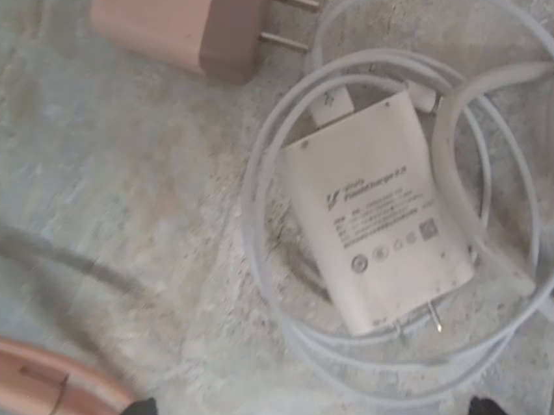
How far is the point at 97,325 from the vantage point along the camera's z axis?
6.25 inches

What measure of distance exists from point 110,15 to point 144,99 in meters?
0.032

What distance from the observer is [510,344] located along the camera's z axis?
0.164 m

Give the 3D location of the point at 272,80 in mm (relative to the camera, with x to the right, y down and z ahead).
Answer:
(-1, -42, 150)

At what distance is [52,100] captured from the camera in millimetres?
149

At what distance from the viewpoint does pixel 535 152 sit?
155 mm

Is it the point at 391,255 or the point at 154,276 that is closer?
the point at 391,255

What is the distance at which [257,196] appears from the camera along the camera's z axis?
15.2cm

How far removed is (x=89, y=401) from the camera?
0.504 ft

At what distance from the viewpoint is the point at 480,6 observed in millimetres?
148

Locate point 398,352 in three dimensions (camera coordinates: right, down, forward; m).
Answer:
(0.046, 0.050, 0.163)

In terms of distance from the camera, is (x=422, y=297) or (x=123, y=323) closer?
(x=422, y=297)

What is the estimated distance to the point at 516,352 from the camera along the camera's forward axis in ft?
0.539

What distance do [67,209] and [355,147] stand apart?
98 millimetres

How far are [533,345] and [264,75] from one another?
14.0cm

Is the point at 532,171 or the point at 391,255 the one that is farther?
the point at 532,171

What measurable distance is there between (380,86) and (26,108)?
0.117 m

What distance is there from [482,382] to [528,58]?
4.55 inches

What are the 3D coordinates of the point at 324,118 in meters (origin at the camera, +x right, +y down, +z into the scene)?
(0.017, -0.029, 0.149)

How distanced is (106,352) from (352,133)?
0.109 meters

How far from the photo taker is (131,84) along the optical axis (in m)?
0.149
